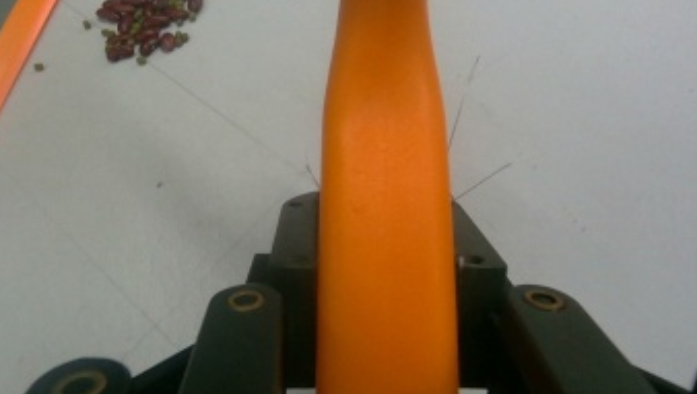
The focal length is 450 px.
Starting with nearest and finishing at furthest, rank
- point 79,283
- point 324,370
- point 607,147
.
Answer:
1. point 324,370
2. point 79,283
3. point 607,147

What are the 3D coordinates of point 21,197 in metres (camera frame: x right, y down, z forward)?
(-0.156, 0.000, 0.206)

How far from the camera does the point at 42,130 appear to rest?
0.732ft

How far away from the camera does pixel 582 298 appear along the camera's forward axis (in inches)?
7.28

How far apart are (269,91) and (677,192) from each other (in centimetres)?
19.7

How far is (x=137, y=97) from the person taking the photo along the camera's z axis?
23.3 cm

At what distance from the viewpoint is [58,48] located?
9.83 inches

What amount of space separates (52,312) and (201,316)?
6.4cm

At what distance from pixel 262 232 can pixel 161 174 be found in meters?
0.06

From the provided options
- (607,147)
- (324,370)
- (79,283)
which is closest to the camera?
(324,370)

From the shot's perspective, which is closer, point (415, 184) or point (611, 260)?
point (415, 184)

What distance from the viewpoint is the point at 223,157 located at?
0.707ft

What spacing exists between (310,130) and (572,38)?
0.15 meters

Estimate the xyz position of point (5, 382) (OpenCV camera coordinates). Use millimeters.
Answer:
(-136, 74, 169)

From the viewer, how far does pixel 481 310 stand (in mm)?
79

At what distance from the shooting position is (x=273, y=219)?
0.20 meters

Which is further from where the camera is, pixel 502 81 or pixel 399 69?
pixel 502 81

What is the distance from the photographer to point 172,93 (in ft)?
0.77

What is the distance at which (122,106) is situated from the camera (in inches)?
9.07

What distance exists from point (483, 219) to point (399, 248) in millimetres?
136

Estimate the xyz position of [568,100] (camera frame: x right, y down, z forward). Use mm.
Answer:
(110, -48, 230)

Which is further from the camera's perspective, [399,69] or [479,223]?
[479,223]
